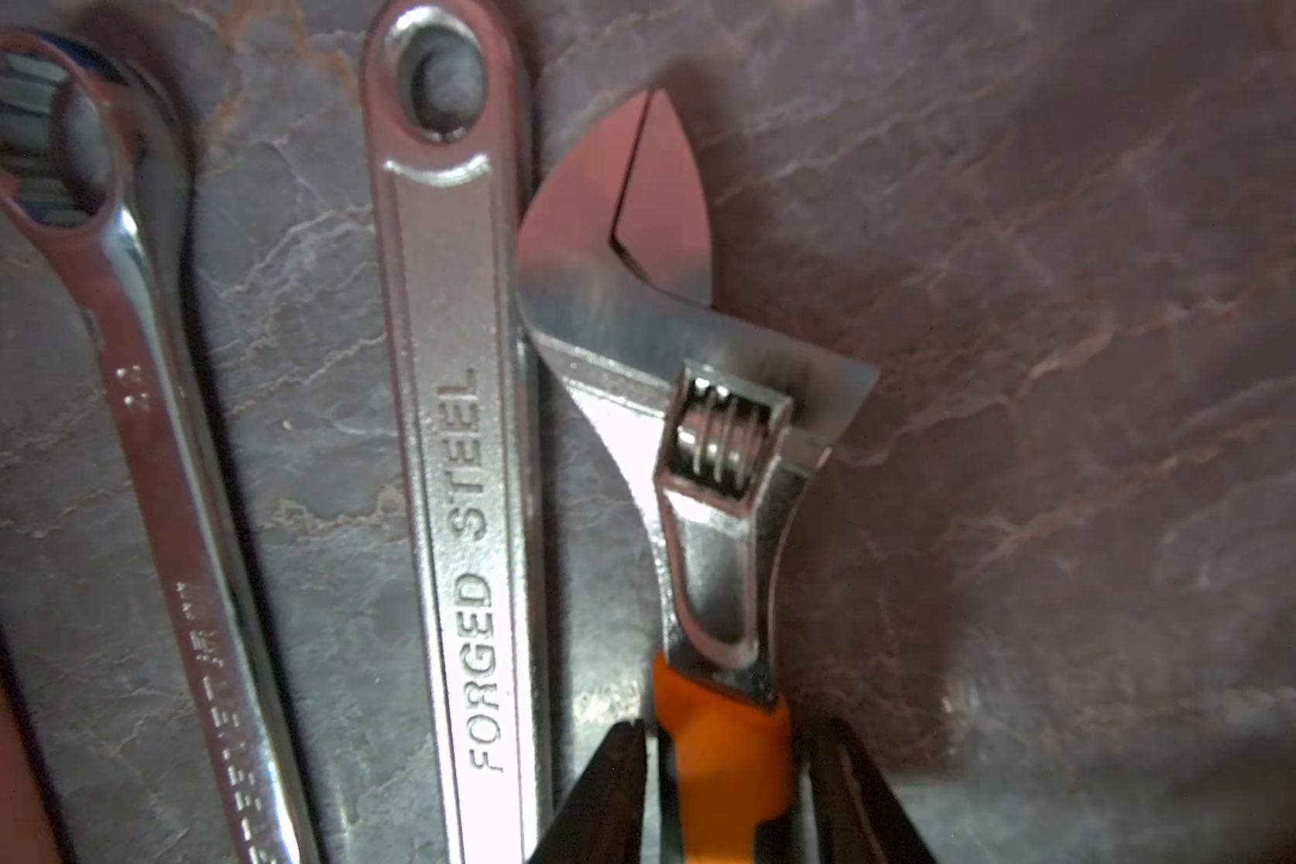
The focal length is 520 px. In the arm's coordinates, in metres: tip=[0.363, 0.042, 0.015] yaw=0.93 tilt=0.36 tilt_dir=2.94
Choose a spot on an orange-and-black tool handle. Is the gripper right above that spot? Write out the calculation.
Orange-and-black tool handle: pixel (723, 740)
Where the gripper would land: (724, 752)
Error right in the image ≈ 0.000 m
Error up in the image ≈ 0.008 m
Image right, in the arm's axes = (cos(yaw), sin(yaw)) = (cos(0.93), sin(0.93)) = (0.598, 0.802)
Image up, in the arm's axes = (-sin(yaw), cos(yaw)) = (-0.802, 0.598)
Move = error right * image right + error up * image up = 0.000 * (0.598, 0.802) + 0.008 * (-0.802, 0.598) = (-0.006, 0.005) m
Target = tip + move = (0.363, 0.042) + (-0.006, 0.005) = (0.357, 0.047) m
Distance to move = sqrt((-0.006)^2 + 0.005^2) = 0.008 m
Lined up (within 0.02 m)? 0.008 < 0.02, so yes
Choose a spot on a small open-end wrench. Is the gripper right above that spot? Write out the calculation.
Small open-end wrench: pixel (444, 101)
Where the gripper would land: (724, 752)
Error right in the image ≈ -0.048 m
Error up in the image ≈ 0.106 m
Image right, in the arm's axes = (cos(yaw), sin(yaw)) = (cos(0.93), sin(0.93)) = (0.598, 0.802)
Image up, in the arm's axes = (-sin(yaw), cos(yaw)) = (-0.802, 0.598)
Move = error right * image right + error up * image up = -0.048 * (0.598, 0.802) + 0.106 * (-0.802, 0.598) = (-0.114, 0.025) m
Target = tip + move = (0.363, 0.042) + (-0.114, 0.025) = (0.249, 0.067) m
Distance to move = sqrt((-0.114)^2 + 0.025^2) = 0.117 m
Lined up (within 0.02 m)? 0.117 >= 0.02, so no
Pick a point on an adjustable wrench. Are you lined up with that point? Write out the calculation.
Adjustable wrench: pixel (718, 408)
Where the gripper would land: (724, 752)
Error right in the image ≈ 0.000 m
Error up in the image ≈ 0.059 m
Image right, in the arm's axes = (cos(yaw), sin(yaw)) = (cos(0.93), sin(0.93)) = (0.598, 0.802)
Image up, in the arm's axes = (-sin(yaw), cos(yaw)) = (-0.802, 0.598)
Move = error right * image right + error up * image up = 0.000 * (0.598, 0.802) + 0.059 * (-0.802, 0.598) = (-0.047, 0.035) m
Target = tip + move = (0.363, 0.042) + (-0.047, 0.035) = (0.316, 0.077) m
Distance to move = sqrt((-0.047)^2 + 0.035^2) = 0.059 m
Lined up (within 0.02 m)? 0.059 >= 0.02, so no
